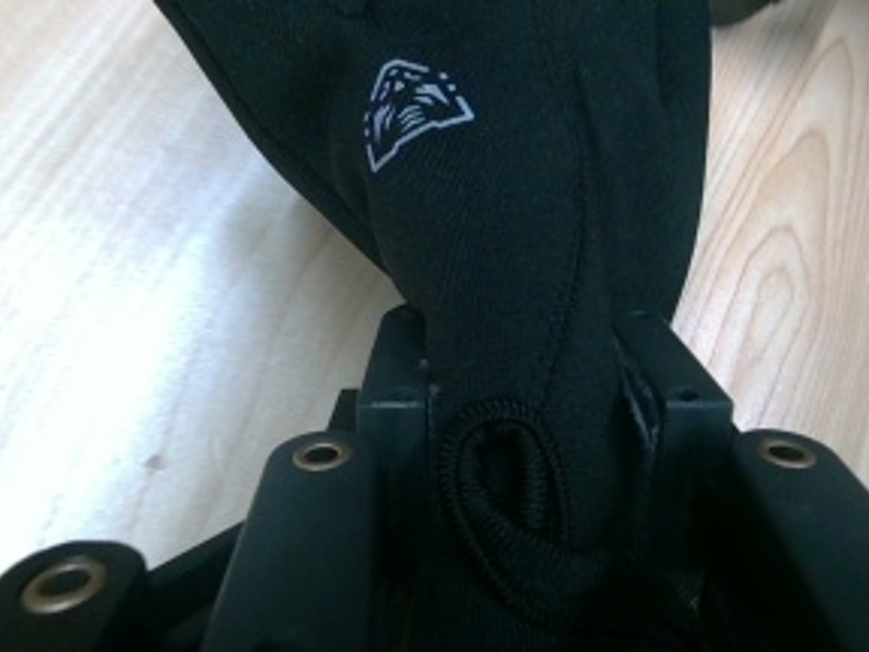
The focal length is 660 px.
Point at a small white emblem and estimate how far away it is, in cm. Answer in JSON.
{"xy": [417, 113], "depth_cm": 9.4}
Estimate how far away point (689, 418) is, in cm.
8.1
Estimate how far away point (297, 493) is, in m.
0.070
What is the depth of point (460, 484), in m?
0.081
